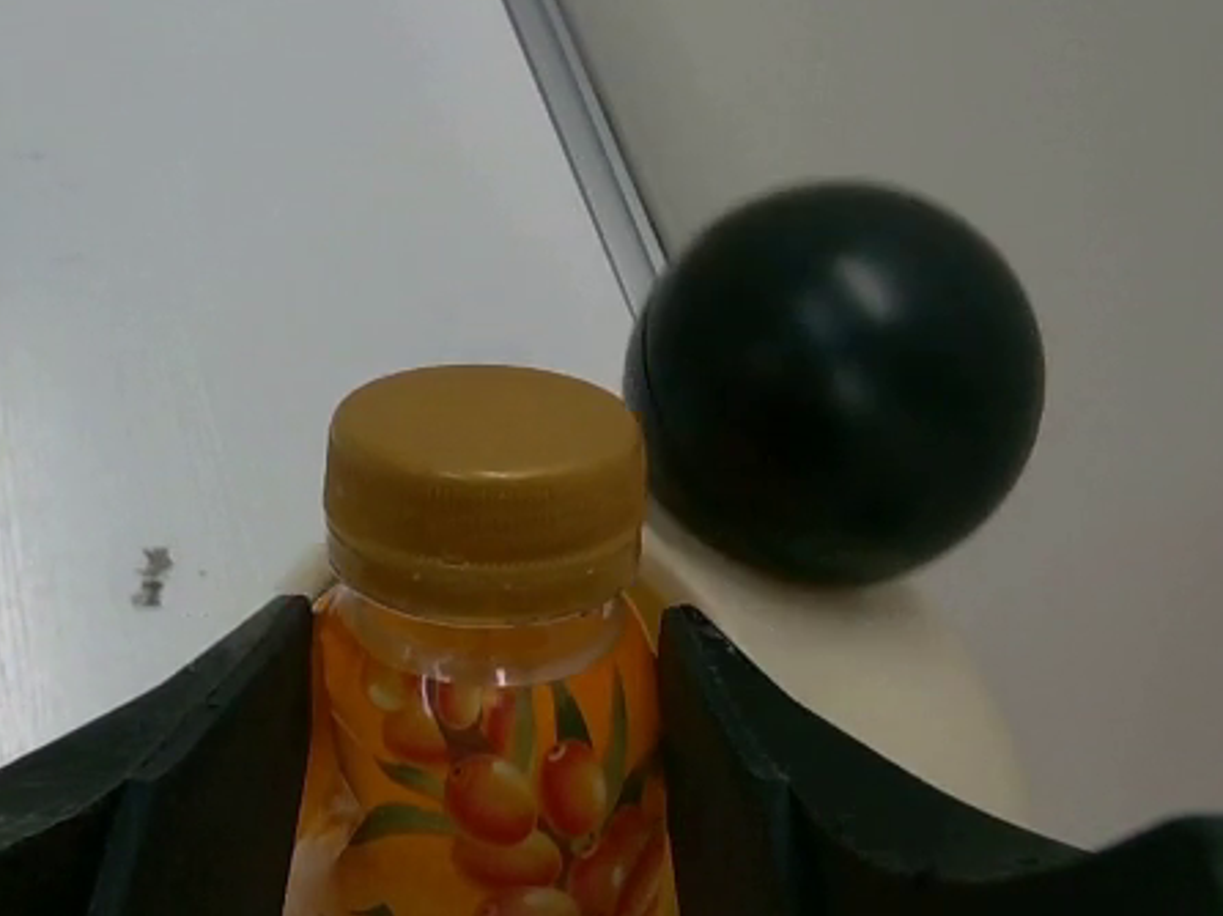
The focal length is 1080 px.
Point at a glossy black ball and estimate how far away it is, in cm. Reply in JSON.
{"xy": [837, 374], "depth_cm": 16.3}
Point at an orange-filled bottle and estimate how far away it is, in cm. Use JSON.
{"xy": [478, 868], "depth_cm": 12.4}
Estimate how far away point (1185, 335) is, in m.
0.412
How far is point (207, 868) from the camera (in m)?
0.097
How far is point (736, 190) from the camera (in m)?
0.628
